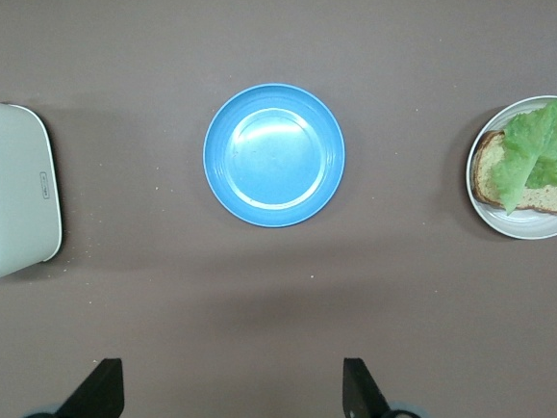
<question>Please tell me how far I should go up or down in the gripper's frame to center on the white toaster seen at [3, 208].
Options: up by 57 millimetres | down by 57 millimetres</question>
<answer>up by 57 millimetres</answer>
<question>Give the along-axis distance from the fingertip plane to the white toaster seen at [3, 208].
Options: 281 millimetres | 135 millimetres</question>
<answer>281 millimetres</answer>
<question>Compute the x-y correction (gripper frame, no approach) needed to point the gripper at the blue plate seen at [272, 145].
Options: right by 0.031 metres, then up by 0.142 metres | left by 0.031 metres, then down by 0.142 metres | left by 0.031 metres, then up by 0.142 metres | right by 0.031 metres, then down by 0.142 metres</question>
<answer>right by 0.031 metres, then up by 0.142 metres</answer>
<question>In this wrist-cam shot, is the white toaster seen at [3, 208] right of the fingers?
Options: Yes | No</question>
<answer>No</answer>
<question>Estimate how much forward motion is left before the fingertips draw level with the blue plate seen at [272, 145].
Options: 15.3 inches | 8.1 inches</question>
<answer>15.3 inches</answer>
